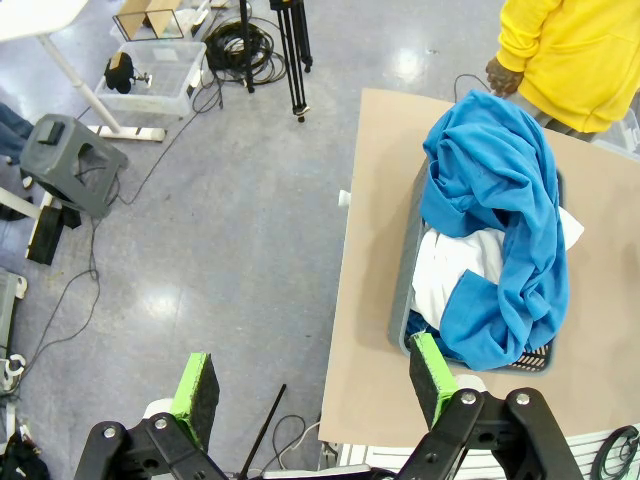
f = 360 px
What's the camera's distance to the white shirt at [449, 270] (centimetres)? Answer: 39.9 cm
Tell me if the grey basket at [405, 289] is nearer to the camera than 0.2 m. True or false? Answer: False
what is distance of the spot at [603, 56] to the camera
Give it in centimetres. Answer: 53.0 cm
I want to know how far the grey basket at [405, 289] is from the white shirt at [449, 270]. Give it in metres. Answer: 0.064 m
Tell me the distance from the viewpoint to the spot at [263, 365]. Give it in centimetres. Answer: 132.8 cm
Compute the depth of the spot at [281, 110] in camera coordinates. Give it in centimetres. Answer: 158.6 cm
